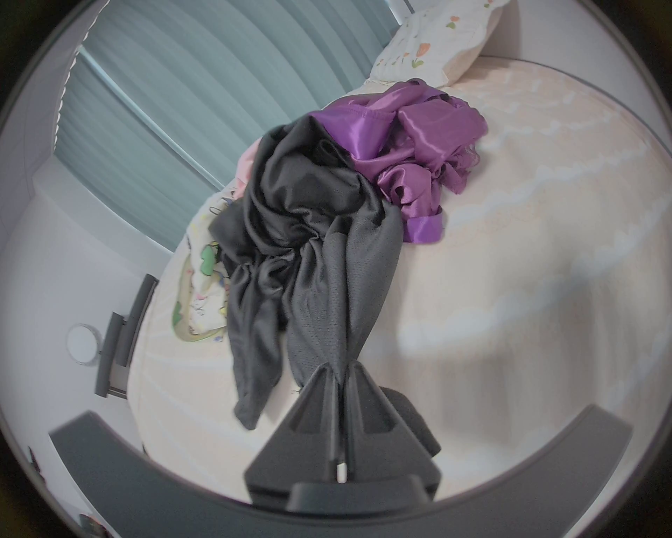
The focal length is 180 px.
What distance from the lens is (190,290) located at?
0.691 feet

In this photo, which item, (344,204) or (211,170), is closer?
(344,204)

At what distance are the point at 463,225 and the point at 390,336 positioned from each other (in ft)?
0.314

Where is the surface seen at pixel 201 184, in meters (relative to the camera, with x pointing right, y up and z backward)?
(-1.251, 0.793, -1.355)

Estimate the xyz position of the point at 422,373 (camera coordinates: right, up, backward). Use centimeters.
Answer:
(4.9, -5.8, -8.8)

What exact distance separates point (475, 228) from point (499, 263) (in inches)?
1.26

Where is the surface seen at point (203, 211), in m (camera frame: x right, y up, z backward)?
(-0.173, 0.075, -0.199)

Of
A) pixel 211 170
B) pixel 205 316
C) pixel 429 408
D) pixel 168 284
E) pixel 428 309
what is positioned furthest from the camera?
pixel 211 170

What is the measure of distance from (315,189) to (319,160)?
0.029m

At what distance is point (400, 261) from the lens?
5.19 inches

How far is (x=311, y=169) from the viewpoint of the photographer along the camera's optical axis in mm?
128

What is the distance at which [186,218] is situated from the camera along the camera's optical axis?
1.654 meters

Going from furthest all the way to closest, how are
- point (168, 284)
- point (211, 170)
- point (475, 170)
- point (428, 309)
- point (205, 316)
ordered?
1. point (211, 170)
2. point (168, 284)
3. point (205, 316)
4. point (475, 170)
5. point (428, 309)

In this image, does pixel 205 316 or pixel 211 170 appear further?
pixel 211 170

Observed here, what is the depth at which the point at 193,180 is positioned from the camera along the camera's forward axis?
131.4 cm

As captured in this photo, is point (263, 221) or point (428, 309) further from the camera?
point (263, 221)

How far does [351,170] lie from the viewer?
0.452 ft

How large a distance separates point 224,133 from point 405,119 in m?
1.581

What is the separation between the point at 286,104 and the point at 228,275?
1.349 metres

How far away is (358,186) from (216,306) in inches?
7.70

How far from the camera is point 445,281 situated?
106 mm

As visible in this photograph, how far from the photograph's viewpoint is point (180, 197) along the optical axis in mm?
1430

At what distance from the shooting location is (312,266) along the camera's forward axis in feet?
0.474
